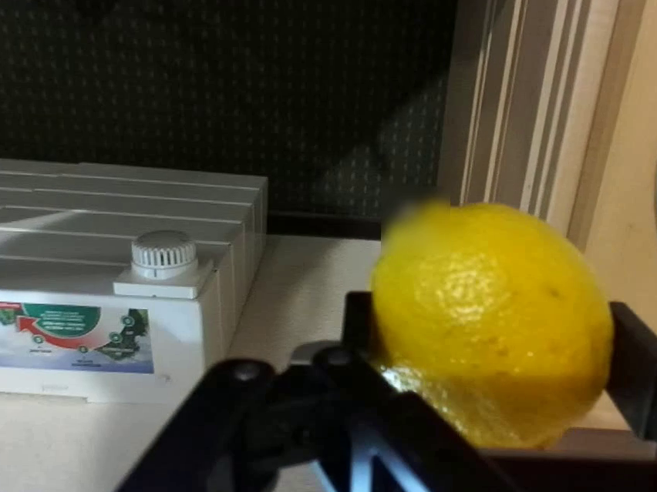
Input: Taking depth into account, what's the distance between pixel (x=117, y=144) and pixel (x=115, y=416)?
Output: Approx. 706 millimeters
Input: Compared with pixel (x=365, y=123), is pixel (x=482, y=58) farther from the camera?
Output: No
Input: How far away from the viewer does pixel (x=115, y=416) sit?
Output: Approx. 599 millimeters
